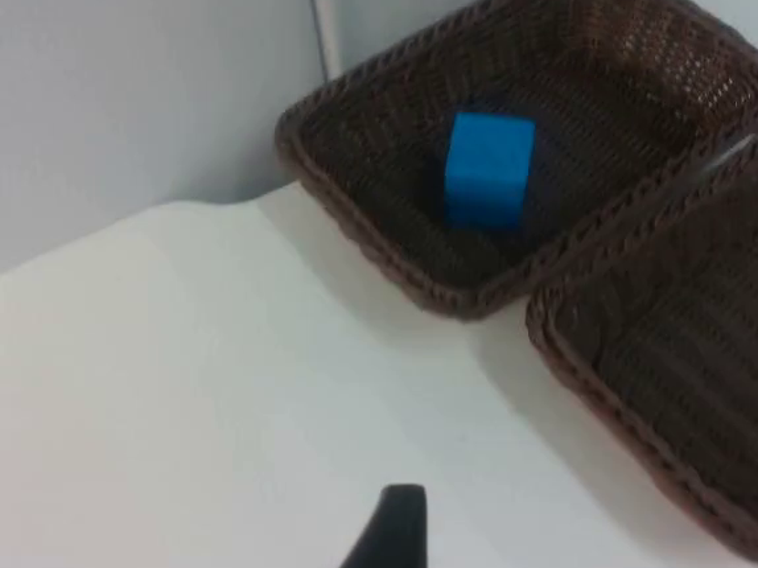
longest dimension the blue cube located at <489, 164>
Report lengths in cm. 7.0
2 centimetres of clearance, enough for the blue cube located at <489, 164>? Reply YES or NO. NO.
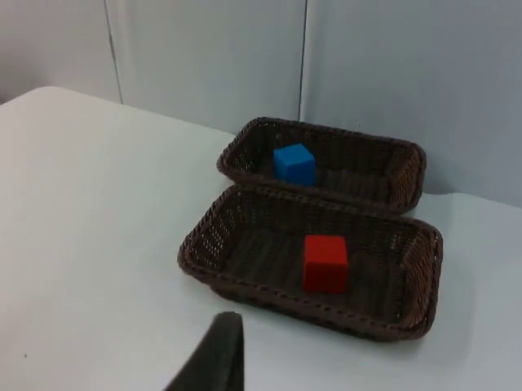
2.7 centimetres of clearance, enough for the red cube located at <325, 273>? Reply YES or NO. NO.
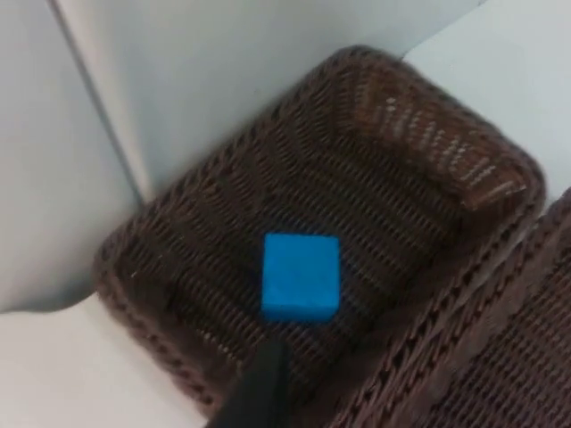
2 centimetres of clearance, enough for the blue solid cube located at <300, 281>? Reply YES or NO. NO.
